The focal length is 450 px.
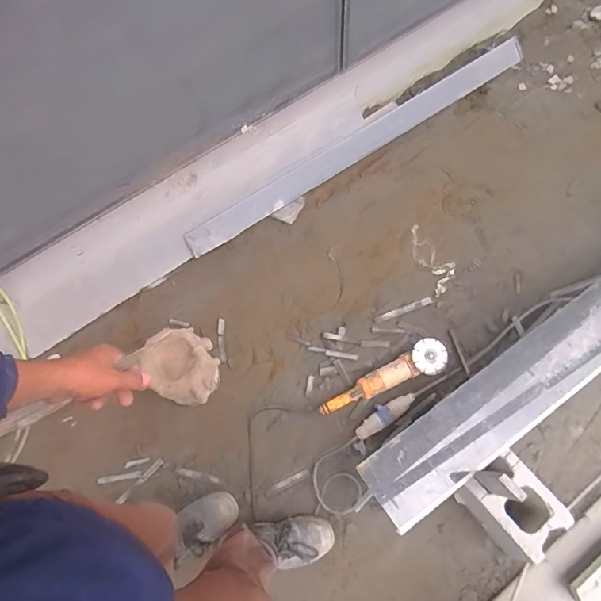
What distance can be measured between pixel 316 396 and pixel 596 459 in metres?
0.787

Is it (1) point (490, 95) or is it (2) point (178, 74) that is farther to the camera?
(1) point (490, 95)

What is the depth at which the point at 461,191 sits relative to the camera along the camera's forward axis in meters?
1.607

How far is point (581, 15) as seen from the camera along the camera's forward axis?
1917mm

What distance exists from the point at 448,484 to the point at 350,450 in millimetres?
297

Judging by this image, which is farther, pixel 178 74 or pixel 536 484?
pixel 178 74

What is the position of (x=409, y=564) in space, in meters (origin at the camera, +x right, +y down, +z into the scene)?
(0.282, 0.682, 1.163)

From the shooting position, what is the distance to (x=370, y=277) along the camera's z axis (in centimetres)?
148.9

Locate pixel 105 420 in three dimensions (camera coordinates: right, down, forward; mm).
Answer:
(-566, 348, 1301)

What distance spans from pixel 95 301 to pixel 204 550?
0.810 m

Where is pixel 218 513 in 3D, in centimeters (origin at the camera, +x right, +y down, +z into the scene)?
(-20.9, 54.3, 114.7)

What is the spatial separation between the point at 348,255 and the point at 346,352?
1.128 feet

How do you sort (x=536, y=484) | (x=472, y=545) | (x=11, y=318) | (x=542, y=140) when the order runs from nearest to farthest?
1. (x=536, y=484)
2. (x=472, y=545)
3. (x=11, y=318)
4. (x=542, y=140)

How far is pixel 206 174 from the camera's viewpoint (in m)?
1.465

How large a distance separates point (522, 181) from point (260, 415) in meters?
1.227

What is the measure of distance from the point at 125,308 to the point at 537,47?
195.1 centimetres

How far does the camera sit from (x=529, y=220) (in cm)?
155.5

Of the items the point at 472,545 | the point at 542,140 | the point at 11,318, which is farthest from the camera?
the point at 542,140

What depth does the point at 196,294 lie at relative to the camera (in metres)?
1.471

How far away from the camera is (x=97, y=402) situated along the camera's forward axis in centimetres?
61.9

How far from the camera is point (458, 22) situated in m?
1.673

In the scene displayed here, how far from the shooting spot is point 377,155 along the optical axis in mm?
1658

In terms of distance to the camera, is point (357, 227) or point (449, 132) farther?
point (449, 132)
